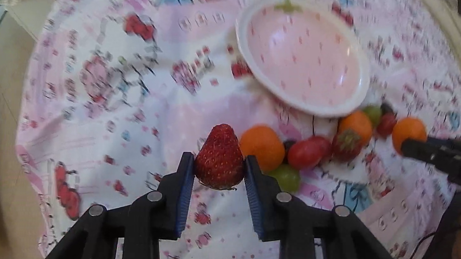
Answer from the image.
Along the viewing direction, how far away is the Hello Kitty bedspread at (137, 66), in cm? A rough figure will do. About 21 cm.
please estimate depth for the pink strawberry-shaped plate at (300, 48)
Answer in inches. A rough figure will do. 10 in, roughly.
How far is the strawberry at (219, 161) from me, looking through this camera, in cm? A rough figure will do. 11 cm.
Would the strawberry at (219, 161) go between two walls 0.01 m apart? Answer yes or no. no
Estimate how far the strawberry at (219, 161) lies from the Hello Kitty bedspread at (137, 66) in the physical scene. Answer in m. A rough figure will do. Around 0.16 m.
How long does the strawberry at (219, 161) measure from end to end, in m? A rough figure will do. 0.04 m.
